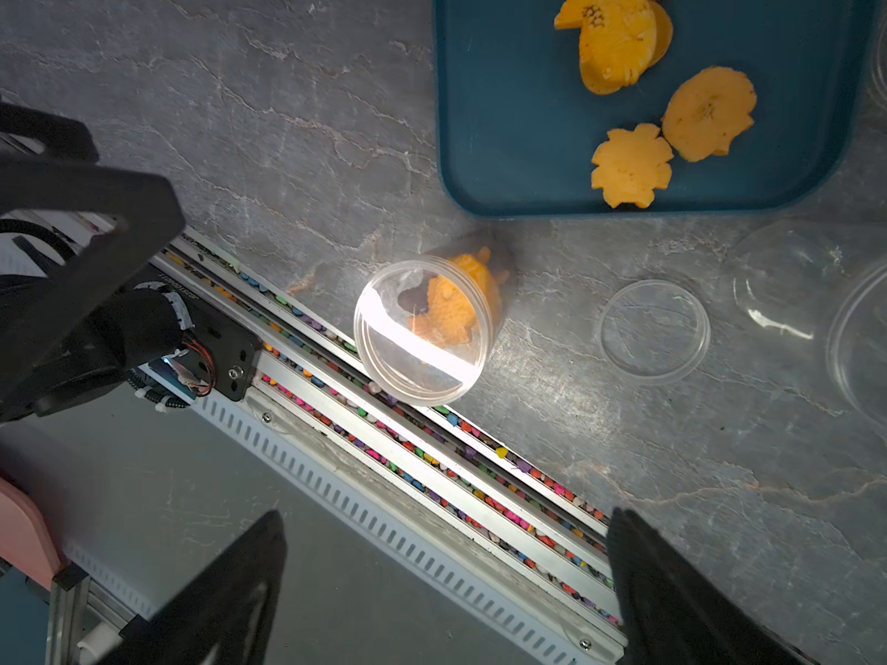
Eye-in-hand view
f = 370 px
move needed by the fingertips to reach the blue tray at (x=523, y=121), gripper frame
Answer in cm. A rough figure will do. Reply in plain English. Go 5 cm to the right, 9 cm up and 20 cm forward.
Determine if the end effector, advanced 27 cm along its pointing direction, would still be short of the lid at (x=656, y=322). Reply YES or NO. NO.
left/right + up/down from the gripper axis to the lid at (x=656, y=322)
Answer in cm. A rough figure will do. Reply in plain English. To line the gripper up with the lid at (x=656, y=322) in its own frame, it should move 14 cm to the right and 2 cm down.
